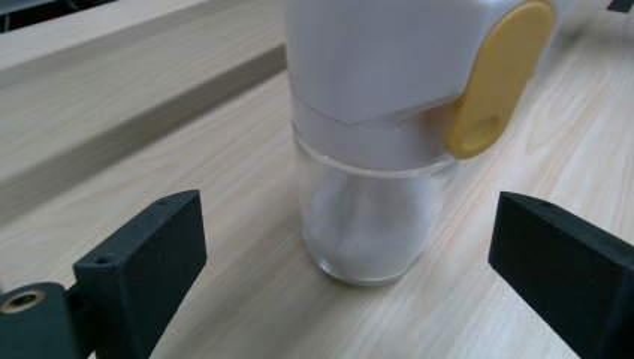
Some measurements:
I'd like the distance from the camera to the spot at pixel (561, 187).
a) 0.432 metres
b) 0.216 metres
b

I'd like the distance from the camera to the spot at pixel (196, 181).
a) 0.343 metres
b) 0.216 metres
b

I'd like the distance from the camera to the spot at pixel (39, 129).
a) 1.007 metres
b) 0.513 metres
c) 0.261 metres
c

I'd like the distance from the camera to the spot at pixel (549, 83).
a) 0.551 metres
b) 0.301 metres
b

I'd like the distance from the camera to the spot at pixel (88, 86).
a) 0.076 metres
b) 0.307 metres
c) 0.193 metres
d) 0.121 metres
b

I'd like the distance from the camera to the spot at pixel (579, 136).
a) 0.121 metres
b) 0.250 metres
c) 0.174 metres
b

